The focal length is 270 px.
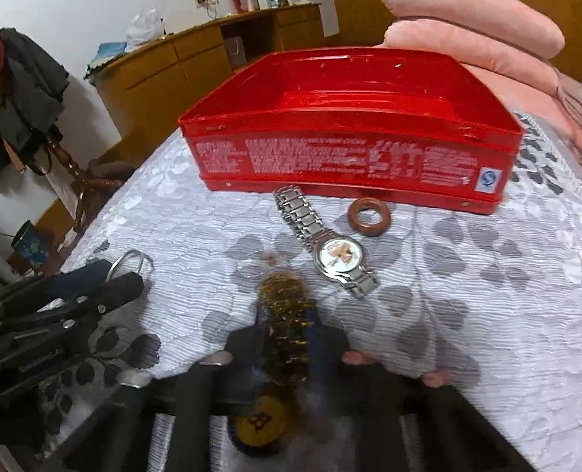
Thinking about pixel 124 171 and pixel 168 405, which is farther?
pixel 124 171

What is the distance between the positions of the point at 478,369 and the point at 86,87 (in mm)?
2035

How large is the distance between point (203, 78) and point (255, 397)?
5.877ft

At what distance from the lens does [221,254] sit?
0.170 metres

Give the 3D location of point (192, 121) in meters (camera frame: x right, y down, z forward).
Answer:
(-0.069, -0.082, 0.166)

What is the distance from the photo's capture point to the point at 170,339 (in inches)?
5.32

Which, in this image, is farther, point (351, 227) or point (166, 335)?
point (351, 227)

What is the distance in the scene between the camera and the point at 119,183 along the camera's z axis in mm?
1180

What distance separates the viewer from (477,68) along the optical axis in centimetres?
54.0

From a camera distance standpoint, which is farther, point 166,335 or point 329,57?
point 329,57

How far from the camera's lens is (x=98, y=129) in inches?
52.50

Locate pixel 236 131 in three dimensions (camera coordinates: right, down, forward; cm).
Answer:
(-3.6, -7.0, 16.5)

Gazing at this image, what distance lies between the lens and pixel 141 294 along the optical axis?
0.524 ft

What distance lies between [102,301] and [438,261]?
0.197 meters

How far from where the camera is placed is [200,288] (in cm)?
15.5

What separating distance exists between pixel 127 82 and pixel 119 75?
0.064 metres

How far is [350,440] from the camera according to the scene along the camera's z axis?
8.8 centimetres
